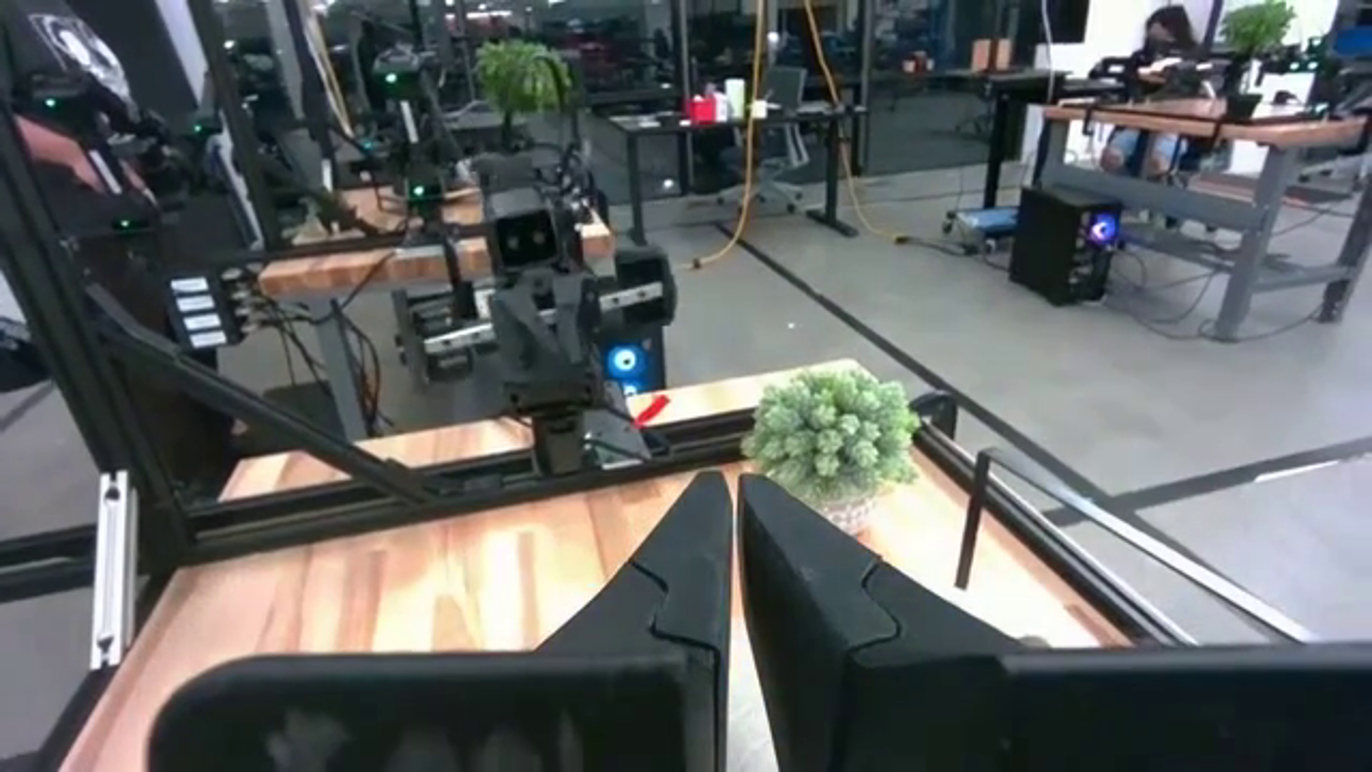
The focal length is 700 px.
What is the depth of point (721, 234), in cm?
500.0
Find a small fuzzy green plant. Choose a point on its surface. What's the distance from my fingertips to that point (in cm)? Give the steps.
Where the fingertips would meet: pixel (749, 501), depth: about 10.9 cm
Small fuzzy green plant: pixel (837, 425), depth: about 55.9 cm
Ahead = object depth - fingertip depth = 55.9 - 10.9 = 45.0 cm
Right of the fingertips: about 11.4 cm
Down from the fingertips: about 1.6 cm
Total distance = sqrt(ahead^2 + right^2 + down^2) = sqrt(45.0^2 + 11.4^2 + 1.6^2) = 46.4 cm
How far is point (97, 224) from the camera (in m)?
1.514
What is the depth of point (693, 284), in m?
4.107
